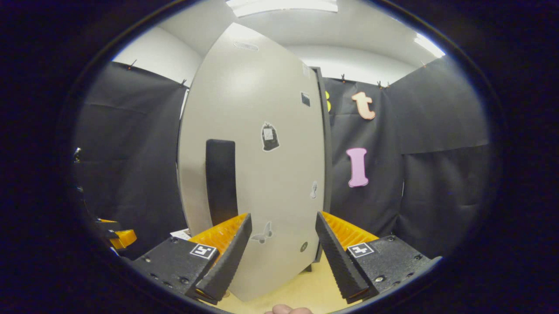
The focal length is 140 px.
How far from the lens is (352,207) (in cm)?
81.3

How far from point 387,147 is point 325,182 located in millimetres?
818

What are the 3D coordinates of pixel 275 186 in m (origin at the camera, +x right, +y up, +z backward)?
(-0.009, -0.053, -0.248)

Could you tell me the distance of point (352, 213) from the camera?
0.806 m

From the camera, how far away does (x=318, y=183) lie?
1.198 ft

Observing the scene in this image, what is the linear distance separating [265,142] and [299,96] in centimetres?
18.0

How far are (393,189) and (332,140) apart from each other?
2.125 feet

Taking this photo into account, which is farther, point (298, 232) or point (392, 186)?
point (392, 186)

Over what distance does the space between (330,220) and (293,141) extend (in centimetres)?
20.0

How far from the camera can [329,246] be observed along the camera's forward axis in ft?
0.301

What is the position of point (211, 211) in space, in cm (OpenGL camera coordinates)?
(-8.9, -7.4, -15.3)

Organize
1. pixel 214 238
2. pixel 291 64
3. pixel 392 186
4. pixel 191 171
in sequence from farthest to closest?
pixel 392 186 → pixel 291 64 → pixel 191 171 → pixel 214 238

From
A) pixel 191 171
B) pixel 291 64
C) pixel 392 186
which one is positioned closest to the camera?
pixel 191 171

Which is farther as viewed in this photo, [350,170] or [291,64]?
[350,170]

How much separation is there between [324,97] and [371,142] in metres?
0.695

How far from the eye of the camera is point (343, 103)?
906mm

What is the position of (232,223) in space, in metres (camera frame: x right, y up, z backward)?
(-0.049, -0.072, -0.124)

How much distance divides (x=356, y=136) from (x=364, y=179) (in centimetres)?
35.0

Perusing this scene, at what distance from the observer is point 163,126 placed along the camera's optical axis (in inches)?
17.44

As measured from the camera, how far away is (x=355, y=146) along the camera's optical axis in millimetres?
865

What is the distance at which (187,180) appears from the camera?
136 mm

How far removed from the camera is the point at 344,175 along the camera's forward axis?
33.57 inches

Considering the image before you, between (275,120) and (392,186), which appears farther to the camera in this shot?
(392,186)
